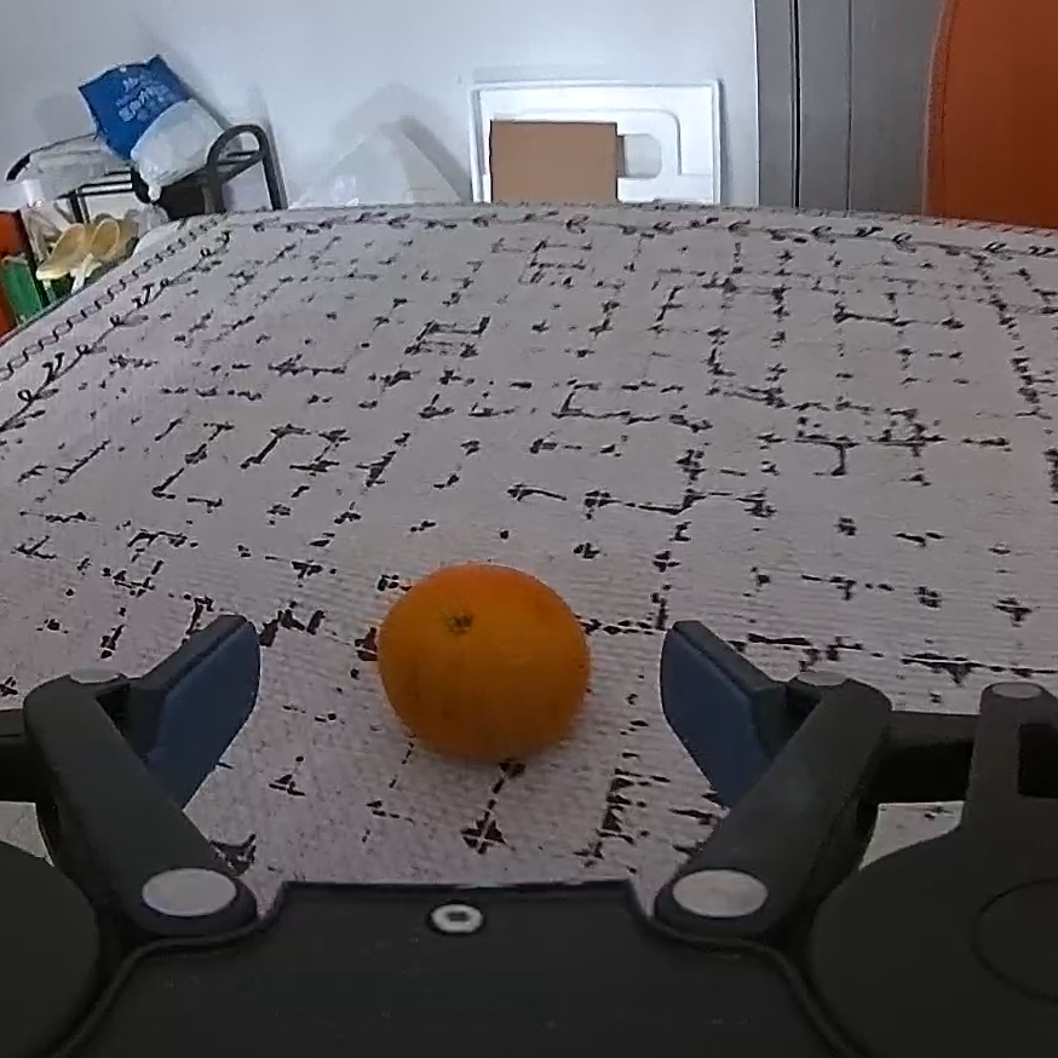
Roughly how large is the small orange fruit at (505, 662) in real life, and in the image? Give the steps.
Actual span ≈ 4.2 cm
Edge pixels: (378, 662), (590, 662)
Span in pixels = 590 − 378 = 212 px
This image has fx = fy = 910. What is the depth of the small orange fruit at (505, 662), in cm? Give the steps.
Distance = focal length × actual span / span in pixels = 910 × 4.2 / 212 = 18.0 cm
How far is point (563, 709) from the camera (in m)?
0.170
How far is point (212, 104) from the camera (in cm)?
185.0
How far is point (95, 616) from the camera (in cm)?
22.5
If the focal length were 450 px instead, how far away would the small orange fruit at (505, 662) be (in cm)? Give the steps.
Distance = focal length × actual span / span in pixels = 450 × 4.2 / 212 = 8.9 cm
